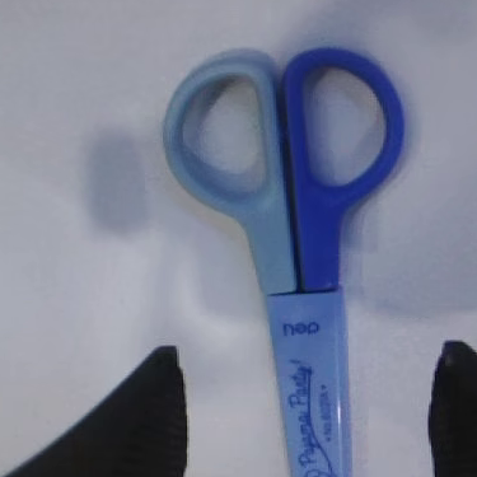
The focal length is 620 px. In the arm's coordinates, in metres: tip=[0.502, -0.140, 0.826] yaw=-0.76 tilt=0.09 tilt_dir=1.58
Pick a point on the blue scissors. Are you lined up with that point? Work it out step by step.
Blue scissors: at (291, 216)
Going straight down, the gripper lands at: (309, 299)
Offset right in the picture ~ -0.004 m
Offset up in the picture ~ 0.018 m
Picture right, in the arm's axes = (cos(yaw), sin(yaw)) = (cos(-0.76), sin(-0.76)) = (0.725, -0.689)
Picture up, in the arm's axes = (-sin(yaw), cos(yaw)) = (0.689, 0.725)
Move = offset right * picture right + offset up * picture up = -0.004 * (0.725, -0.689) + 0.018 * (0.689, 0.725) = (0.010, 0.016) m
Goal = tip + move = (0.502, -0.140) + (0.010, 0.016) = (0.512, -0.124) m
Distance to move = sqrt(0.010**2 + 0.016**2) = 0.019 m
Lined up (within 0.02 m)? 0.019 < 0.02, so yes
